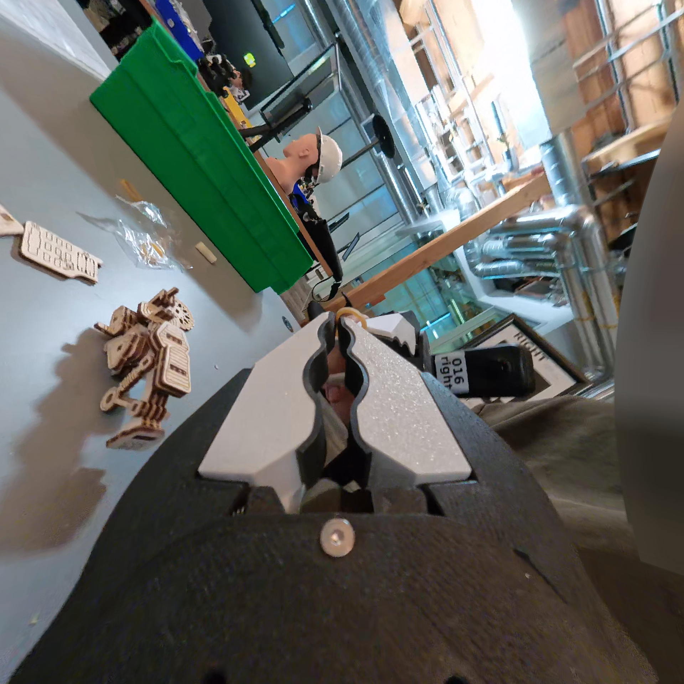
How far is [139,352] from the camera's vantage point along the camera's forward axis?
0.139 metres

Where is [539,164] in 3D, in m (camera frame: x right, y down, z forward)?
(1.731, -1.556, 2.519)

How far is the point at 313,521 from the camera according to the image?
0.173ft

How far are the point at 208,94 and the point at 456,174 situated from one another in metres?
4.626

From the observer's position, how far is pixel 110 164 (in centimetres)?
26.2

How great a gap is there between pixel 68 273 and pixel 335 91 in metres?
1.380

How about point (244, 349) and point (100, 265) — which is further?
point (244, 349)

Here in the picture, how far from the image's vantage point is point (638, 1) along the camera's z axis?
1917 millimetres

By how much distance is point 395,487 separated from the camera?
2.69 inches

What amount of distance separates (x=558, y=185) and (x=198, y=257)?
293.0 centimetres

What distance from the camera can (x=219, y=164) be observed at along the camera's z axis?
33.7 centimetres

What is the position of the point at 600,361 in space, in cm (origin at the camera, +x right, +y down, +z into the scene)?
(236.6, 17.4, 262.3)

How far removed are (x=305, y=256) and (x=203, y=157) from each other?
0.162m

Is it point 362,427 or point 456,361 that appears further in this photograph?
point 456,361

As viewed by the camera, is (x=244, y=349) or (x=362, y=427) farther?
(x=244, y=349)

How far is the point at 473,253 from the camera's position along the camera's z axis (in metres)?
3.829

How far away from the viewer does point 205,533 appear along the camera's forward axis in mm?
51
